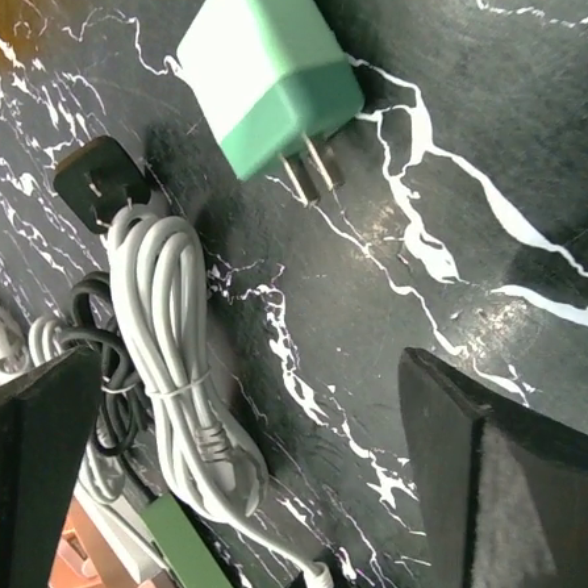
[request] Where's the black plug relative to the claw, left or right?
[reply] Left.
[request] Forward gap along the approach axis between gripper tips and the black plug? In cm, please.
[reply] Around 11.4 centimeters.
